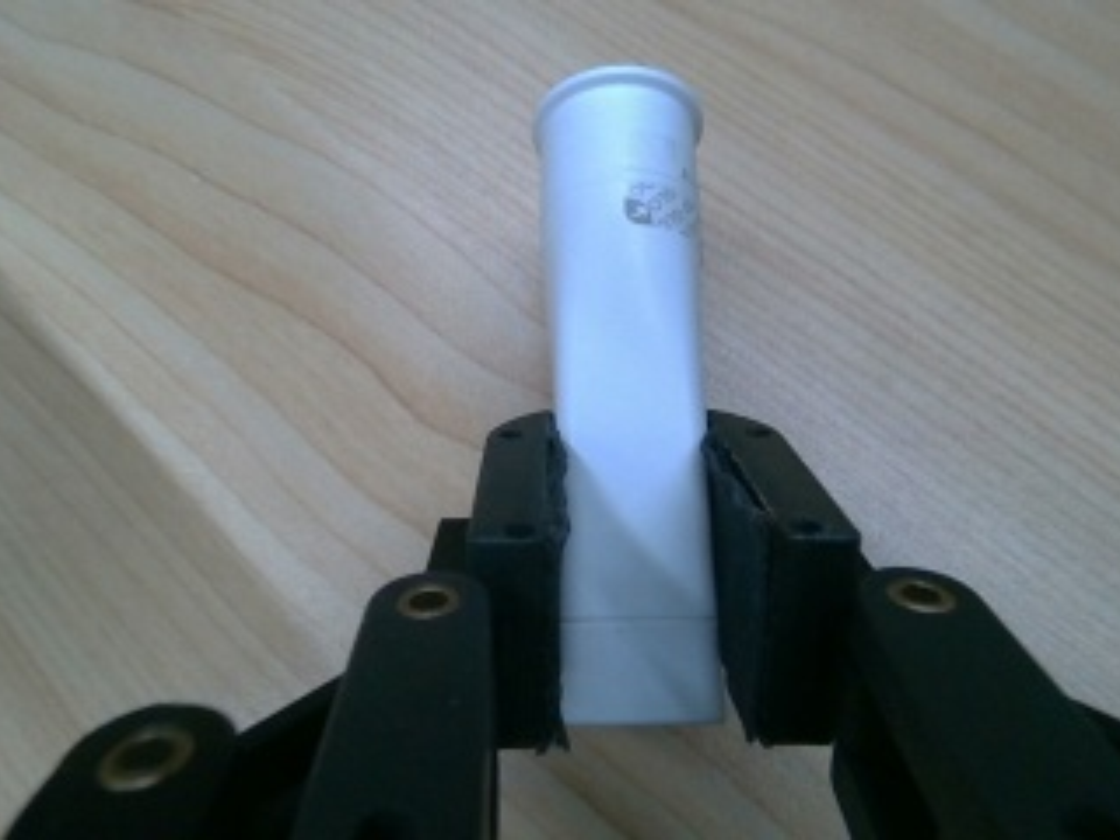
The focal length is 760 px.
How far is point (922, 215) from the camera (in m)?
0.144
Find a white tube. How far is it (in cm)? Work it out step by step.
Pixel: (617, 131)
Edge pixels: (615, 67), (639, 721)
Size in pixels = √((639 - 615)² + (721 - 67)²) = 654 px
Real size ≈ 7.5 cm
Depth = focal length · real size / size in pixels = 760 · 7.5 / 654 = 8.7 cm
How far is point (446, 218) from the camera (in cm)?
14.4
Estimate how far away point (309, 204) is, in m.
0.146
